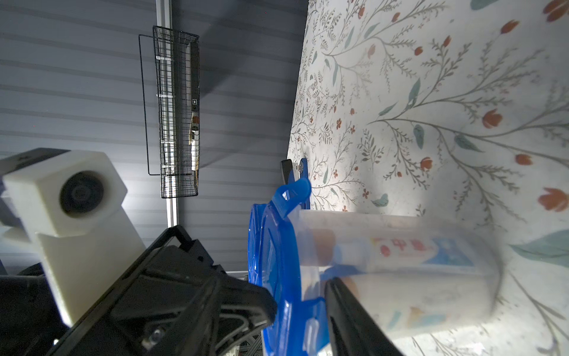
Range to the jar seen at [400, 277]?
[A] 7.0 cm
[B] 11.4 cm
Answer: B
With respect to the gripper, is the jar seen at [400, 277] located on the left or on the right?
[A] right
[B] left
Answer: A
